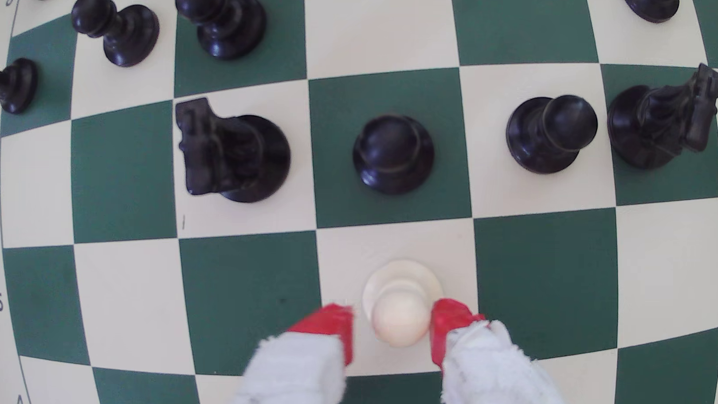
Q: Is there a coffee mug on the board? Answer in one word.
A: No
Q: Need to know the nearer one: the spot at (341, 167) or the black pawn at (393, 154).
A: the black pawn at (393, 154)
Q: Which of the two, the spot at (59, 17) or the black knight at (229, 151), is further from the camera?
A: the spot at (59, 17)
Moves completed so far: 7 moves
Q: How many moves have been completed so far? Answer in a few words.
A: 7 moves
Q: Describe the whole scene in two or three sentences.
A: A gripper with red and white fingers is closing around a white pawn on a green and white chessboard. Several black pieces, including pawns and two knights, stand on the squares beyond it. The view looks down on the board from above.
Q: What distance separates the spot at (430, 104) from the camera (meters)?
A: 0.126 m
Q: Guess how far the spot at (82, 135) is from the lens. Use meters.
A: 0.137 m
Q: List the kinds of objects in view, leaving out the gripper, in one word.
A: Chess
